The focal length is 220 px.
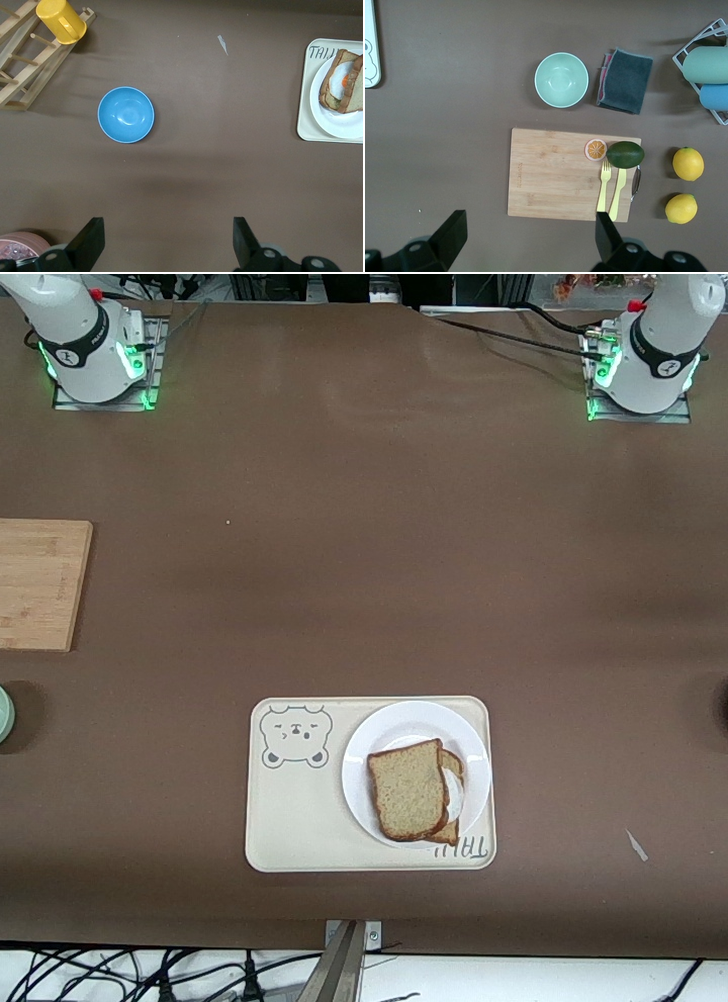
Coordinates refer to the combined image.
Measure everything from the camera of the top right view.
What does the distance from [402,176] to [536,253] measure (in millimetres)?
421

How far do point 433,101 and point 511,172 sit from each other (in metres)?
0.266

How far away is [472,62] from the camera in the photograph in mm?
530

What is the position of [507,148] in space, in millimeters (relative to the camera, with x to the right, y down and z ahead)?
(-104, 31, 568)

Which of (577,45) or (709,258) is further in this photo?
(709,258)

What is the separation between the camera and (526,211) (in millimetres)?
590

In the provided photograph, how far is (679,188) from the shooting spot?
23.53 inches

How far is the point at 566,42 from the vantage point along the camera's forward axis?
52.7cm

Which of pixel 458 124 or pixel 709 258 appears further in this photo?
pixel 709 258

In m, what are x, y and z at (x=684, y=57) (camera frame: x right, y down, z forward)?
(0.336, -0.195, 0.534)

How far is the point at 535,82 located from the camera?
0.500 m

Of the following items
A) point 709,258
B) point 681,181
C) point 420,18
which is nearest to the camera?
point 420,18

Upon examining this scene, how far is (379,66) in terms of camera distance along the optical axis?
1.715 feet

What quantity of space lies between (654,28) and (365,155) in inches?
31.26

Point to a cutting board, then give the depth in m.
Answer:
(558,176), 0.572 m

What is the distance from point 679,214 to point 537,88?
18.72 inches

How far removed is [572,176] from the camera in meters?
0.573

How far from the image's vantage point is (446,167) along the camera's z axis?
1.879ft
